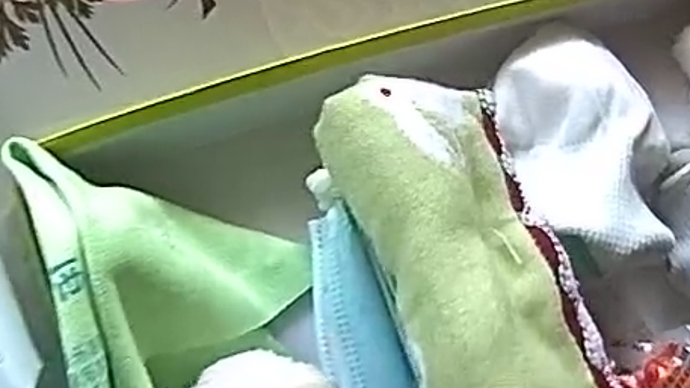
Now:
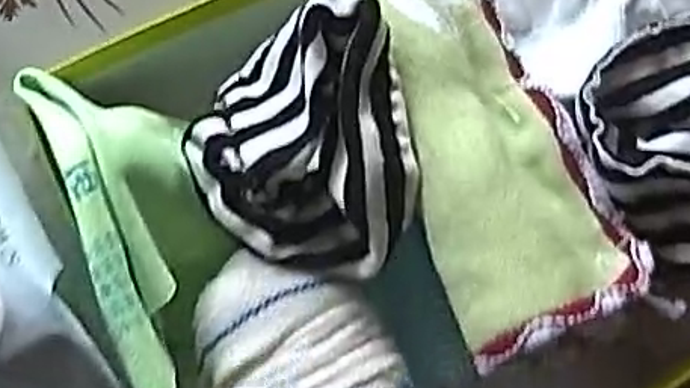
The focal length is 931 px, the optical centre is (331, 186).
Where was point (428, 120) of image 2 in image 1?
[435, 266]
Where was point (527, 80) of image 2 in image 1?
[528, 213]
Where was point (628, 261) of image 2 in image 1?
out of view
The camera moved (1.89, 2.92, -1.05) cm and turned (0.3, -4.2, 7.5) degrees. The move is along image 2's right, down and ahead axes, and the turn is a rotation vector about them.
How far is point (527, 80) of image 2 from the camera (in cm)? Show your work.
Same point in image 1: (528, 213)
Lens distortion: small
Without the rotation = (528, 213) rotated by (-0.3, 4.2, -7.5) degrees = (603, 187)
Parallax in y = 187 − 80 = 107 px
Pixels from centre = 187 − 186 = 1 px
Depth = (focal length × move down − pixels from centre × move ahead) ÷ parallax = (931 × 2.92 − 1 × (-1.05)) ÷ 107 = (2718.52 − (-1.05)) ÷ 107 = 2719.57 ÷ 107 = 25.4 cm
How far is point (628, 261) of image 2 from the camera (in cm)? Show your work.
Same point in image 1: out of view, so can't triangulate
Estimated depth ≈ 22.1 cm
